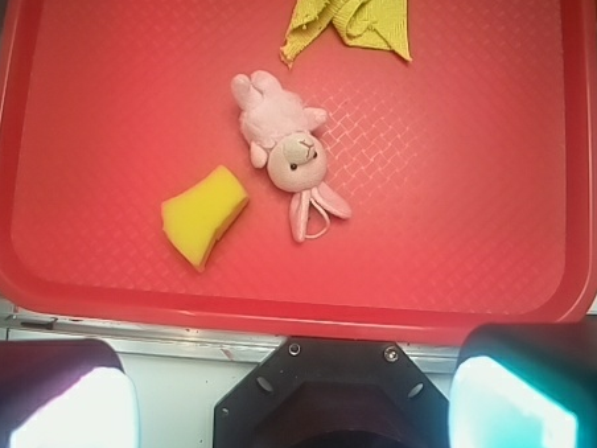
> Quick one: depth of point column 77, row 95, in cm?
29.3 centimetres
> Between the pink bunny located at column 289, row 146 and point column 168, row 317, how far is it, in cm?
13.3 centimetres
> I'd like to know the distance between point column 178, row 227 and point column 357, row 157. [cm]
12.6 centimetres
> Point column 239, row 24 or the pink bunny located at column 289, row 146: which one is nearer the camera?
the pink bunny located at column 289, row 146
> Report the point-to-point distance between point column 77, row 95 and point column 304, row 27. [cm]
16.6 centimetres
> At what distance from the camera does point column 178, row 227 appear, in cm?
26.3 centimetres
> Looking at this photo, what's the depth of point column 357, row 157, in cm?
29.4 centimetres
